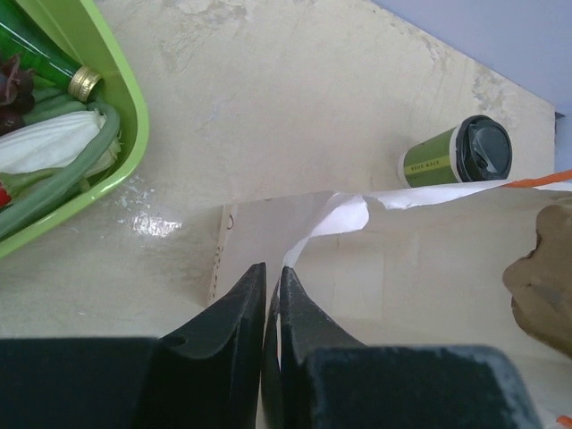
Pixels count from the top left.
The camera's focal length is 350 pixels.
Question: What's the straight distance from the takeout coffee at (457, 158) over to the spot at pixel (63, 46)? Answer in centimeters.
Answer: 40.5

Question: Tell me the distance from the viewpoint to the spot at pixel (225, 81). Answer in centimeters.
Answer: 38.3

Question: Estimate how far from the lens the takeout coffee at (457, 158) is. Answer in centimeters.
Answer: 38.9

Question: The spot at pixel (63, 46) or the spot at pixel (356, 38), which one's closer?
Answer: spot at pixel (63, 46)

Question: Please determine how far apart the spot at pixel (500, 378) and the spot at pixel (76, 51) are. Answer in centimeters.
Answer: 37.4

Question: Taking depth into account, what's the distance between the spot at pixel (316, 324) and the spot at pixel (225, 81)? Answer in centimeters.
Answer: 35.5

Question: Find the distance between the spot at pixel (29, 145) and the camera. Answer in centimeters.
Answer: 24.4

